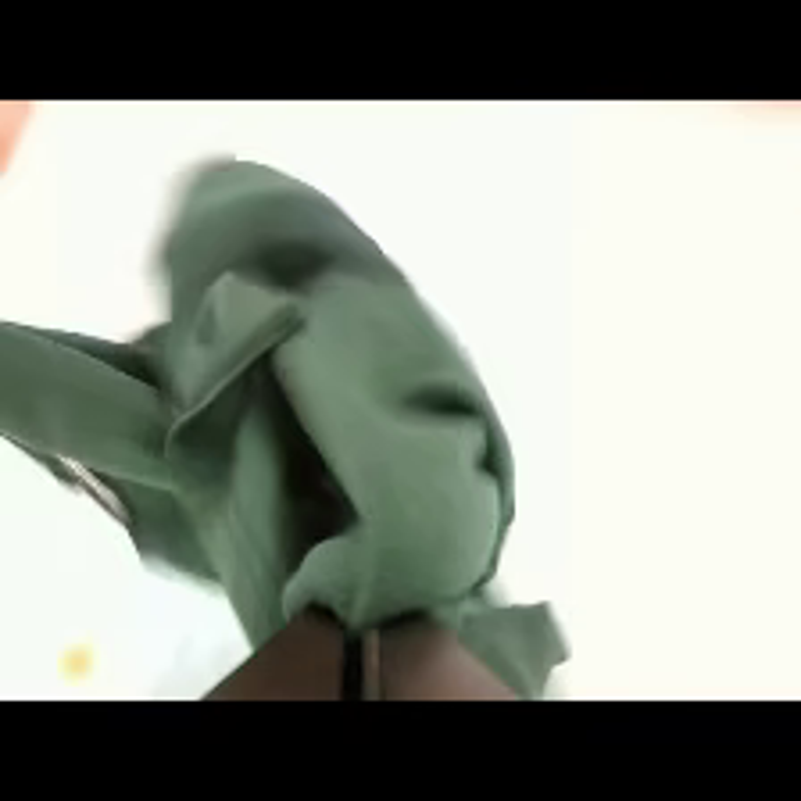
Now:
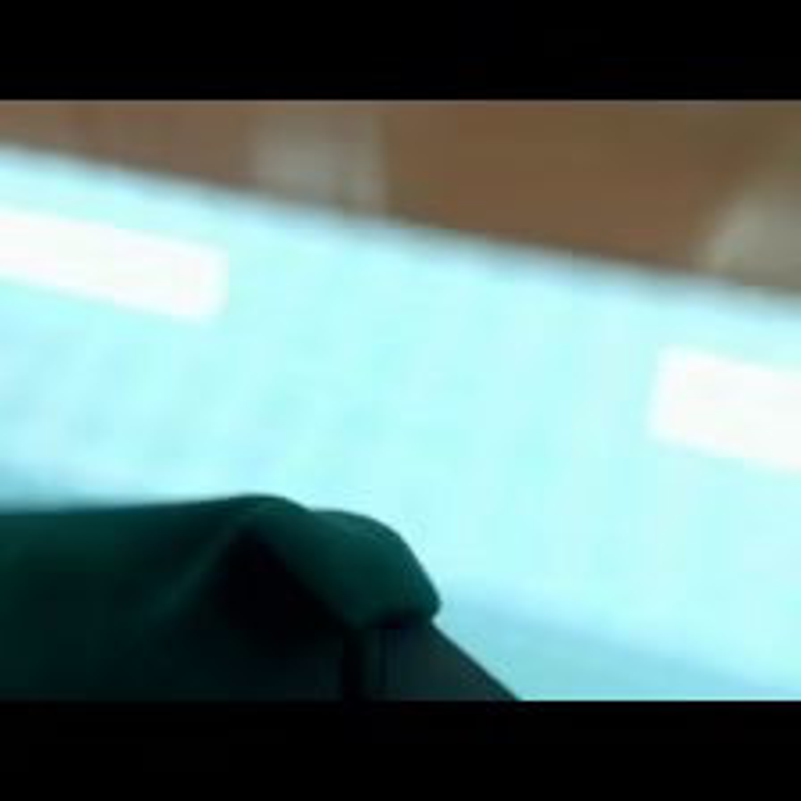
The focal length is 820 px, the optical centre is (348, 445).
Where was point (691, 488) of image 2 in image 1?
out of view
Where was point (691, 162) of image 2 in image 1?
out of view
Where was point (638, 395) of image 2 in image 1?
out of view
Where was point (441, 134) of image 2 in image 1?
out of view
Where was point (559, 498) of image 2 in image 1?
out of view
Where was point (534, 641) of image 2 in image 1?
out of view
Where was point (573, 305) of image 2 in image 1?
out of view
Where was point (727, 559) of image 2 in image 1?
out of view
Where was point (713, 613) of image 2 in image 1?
out of view
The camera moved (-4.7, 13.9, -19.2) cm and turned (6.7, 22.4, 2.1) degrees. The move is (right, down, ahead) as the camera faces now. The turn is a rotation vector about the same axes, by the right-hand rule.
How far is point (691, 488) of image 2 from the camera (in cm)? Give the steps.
Match in image 1: out of view, so can't triangulate
Depth ~ 62.9 cm
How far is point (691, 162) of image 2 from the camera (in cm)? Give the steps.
Match in image 1: out of view, so can't triangulate
Depth ~ 59.8 cm
